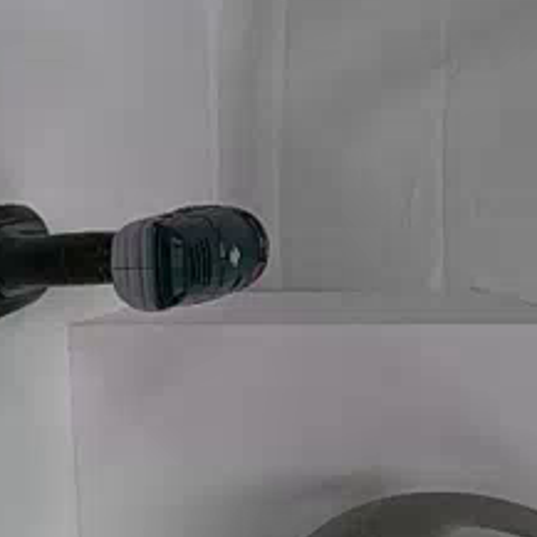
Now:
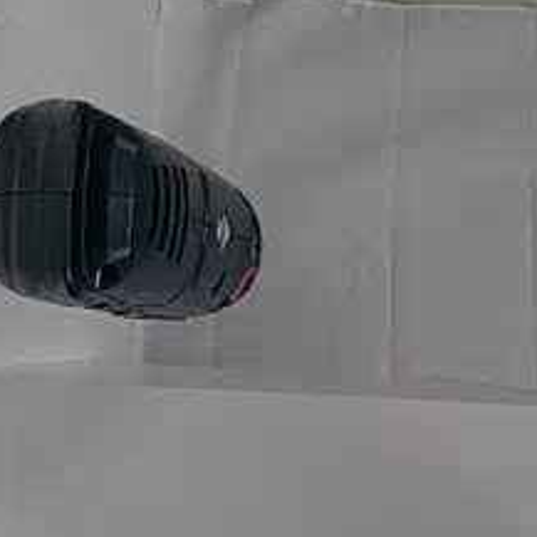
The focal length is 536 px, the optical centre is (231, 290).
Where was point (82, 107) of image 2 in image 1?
[155, 226]
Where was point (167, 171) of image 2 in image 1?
[197, 246]
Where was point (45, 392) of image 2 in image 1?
[151, 332]
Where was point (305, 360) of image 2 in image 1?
[365, 278]
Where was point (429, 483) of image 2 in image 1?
[410, 379]
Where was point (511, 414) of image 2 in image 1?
[469, 330]
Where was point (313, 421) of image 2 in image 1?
[328, 342]
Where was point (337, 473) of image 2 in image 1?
[347, 375]
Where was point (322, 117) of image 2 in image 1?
[370, 46]
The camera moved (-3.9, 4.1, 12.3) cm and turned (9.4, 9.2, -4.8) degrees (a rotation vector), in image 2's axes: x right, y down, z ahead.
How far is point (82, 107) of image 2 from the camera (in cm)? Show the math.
In image 1: (155, 226)
Lens distortion: small
Without the rotation = (155, 226) rotated by (-9.4, -9.2, 4.8) degrees = (67, 304)
Shift in y = 304 - 107 = 197 px
Pixels from centre = 304 - 290 = 14 px
Depth = (focal length × move down - pixels from centre × move ahead) / shift = (536 × 4.1 - 14 × 12.3) / 197 = (2197.6 - 172.2) / 197 = 2025.4 / 197 = 10.3 cm
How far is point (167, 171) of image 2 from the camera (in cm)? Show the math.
In image 1: (197, 246)
Lens distortion: small
Without the rotation = (197, 246) rotated by (-9.4, -9.2, 4.8) degrees = (109, 328)
Shift in y = 328 - 171 = 157 px
Pixels from centre = 328 - 290 = 38 px
Depth = (focal length × move down - pixels from centre × move ahead) / shift = (536 × 4.1 - 38 × 12.3) / 157 = (2197.6 - 467.4) / 157 = 1730.2 / 157 = 11.0 cm
